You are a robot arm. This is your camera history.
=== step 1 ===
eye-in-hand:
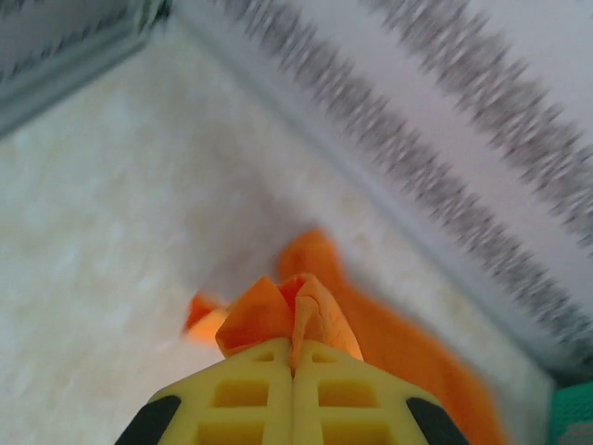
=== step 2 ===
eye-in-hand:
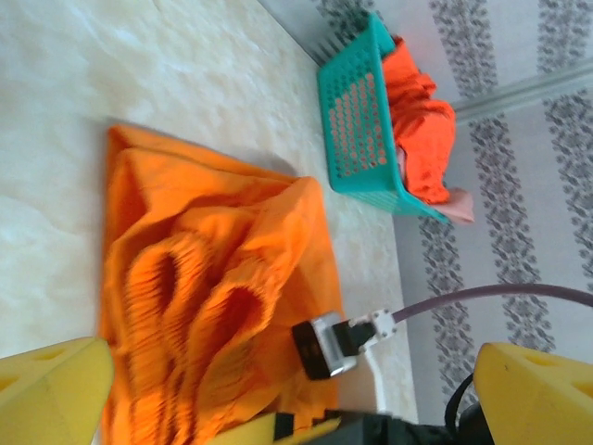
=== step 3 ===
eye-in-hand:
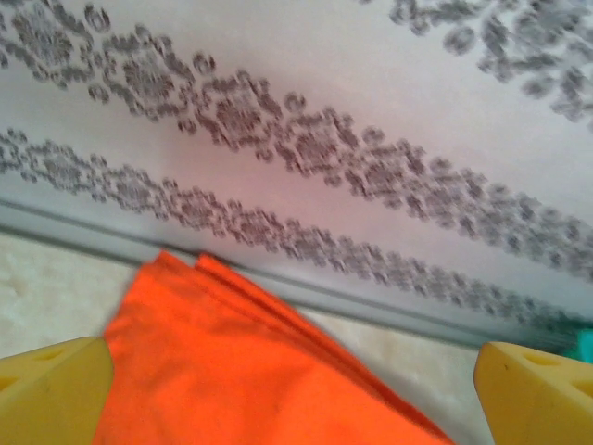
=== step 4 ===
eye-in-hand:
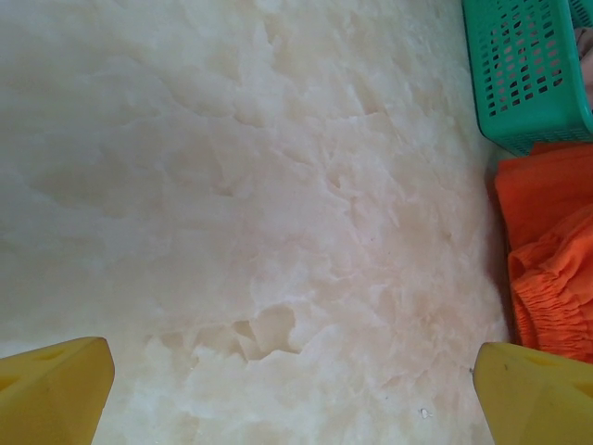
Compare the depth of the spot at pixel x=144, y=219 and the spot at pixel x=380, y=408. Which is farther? The spot at pixel x=380, y=408.
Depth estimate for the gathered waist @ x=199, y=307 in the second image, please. 227 mm.
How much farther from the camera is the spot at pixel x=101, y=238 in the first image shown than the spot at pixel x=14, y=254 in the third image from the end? 157 mm.
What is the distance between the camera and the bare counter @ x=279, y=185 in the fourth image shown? 213 mm.
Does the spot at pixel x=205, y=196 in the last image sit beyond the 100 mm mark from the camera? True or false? True.
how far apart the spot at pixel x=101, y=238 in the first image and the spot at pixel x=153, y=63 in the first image 220 mm.
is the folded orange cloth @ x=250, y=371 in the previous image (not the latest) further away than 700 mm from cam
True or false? False.
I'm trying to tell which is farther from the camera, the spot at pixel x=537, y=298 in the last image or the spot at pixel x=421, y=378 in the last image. The spot at pixel x=537, y=298 in the last image.
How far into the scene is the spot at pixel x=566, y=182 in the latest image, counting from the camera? 356 mm.
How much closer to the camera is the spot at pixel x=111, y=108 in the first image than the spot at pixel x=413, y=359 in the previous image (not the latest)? 80 mm.
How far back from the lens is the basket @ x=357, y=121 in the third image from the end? 486 mm.
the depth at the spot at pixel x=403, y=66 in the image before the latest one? 205 mm.
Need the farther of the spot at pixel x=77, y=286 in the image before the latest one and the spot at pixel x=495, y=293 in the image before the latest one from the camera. The spot at pixel x=495, y=293 in the image before the latest one.
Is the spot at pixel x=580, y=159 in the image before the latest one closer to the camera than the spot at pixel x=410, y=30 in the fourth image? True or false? True.
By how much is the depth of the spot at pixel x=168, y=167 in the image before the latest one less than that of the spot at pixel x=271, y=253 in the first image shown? 125 mm.
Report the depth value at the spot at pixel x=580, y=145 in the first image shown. 373 mm.
